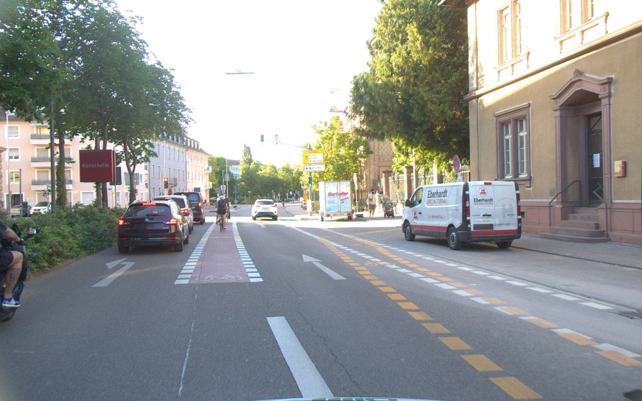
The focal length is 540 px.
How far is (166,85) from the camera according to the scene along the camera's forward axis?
26351 mm

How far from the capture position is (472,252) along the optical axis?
14.9 metres

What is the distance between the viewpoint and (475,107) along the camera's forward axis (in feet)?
80.6

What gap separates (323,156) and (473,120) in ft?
65.5

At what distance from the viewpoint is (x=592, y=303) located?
806 cm

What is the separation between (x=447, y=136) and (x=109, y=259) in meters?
18.8

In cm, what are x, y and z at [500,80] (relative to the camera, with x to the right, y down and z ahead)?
(716, -459, 2222)

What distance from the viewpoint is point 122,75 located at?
20.6 m

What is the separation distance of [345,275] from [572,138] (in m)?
11.4

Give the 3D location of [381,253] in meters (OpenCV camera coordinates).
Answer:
(1.57, 1.52, 15.46)

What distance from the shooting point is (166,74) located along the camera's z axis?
80.7ft

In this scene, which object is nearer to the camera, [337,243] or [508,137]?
[337,243]

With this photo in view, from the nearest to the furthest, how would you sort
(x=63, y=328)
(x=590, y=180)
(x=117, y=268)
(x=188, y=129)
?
1. (x=63, y=328)
2. (x=117, y=268)
3. (x=590, y=180)
4. (x=188, y=129)

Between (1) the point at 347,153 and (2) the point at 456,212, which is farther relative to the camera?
(1) the point at 347,153

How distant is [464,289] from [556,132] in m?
11.5

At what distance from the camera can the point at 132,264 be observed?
12.9 m

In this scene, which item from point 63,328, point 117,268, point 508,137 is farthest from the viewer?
point 508,137

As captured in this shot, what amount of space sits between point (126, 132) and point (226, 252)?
16.5m

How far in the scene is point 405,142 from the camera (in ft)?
90.7

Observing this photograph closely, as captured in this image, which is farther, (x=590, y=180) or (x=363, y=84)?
(x=363, y=84)

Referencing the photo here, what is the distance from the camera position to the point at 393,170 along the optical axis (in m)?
39.8

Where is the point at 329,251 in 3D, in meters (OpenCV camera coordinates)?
(0.10, 1.54, 16.16)

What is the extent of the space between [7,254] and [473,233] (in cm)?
1205
